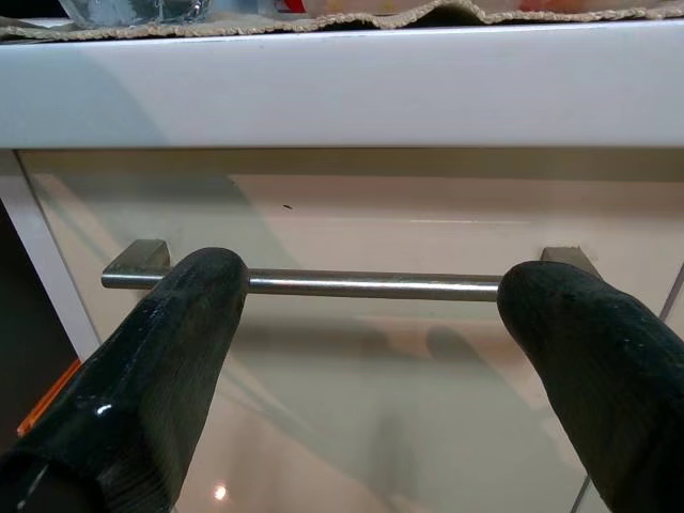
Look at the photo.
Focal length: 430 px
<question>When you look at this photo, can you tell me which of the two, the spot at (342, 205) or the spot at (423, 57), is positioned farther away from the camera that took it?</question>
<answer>spot at (342, 205)</answer>
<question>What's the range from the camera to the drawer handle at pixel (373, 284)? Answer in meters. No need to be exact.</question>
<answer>0.16</answer>
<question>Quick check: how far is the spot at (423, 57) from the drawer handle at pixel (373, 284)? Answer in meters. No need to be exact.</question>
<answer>0.08</answer>
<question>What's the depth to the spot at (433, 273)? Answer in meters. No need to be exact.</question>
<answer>0.18</answer>
